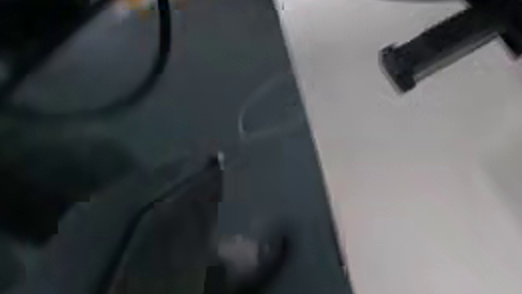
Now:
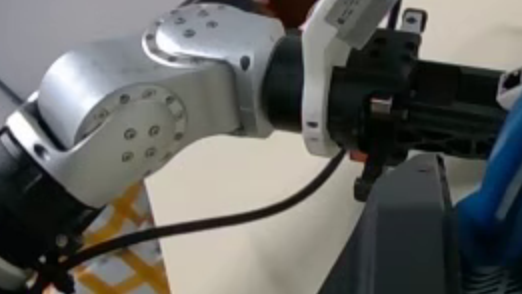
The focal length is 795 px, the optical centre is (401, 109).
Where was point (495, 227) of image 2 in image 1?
on the gripper
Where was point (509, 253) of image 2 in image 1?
on the gripper
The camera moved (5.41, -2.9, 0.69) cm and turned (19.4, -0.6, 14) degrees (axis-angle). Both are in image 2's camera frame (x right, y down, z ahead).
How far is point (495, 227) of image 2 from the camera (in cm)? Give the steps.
In image 1: it moves with the camera, so can't triangulate
Estimated depth ≈ 7.9 cm
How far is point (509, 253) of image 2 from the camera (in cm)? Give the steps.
In image 1: it moves with the camera, so can't triangulate
Estimated depth ≈ 8.2 cm
